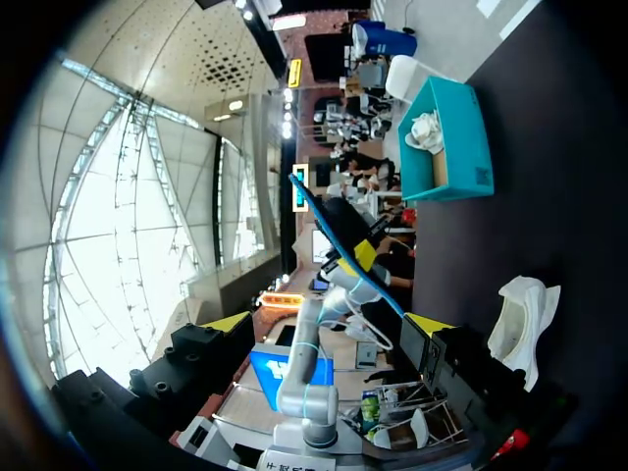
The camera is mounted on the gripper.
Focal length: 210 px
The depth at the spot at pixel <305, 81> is 4.6 m.
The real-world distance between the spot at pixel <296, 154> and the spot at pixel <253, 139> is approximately 1.5 m.
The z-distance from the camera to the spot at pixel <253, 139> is 5.4 m.
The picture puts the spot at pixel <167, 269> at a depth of 3.4 m.
